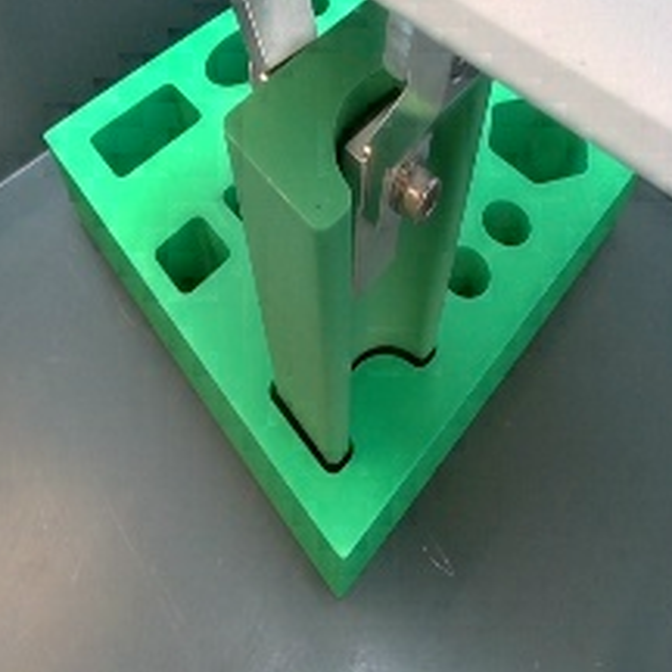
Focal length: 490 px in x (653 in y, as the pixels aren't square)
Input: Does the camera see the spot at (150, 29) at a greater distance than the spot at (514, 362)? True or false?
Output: true
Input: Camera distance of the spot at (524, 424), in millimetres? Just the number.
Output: 240
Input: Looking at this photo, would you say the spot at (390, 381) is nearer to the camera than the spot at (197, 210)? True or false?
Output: true
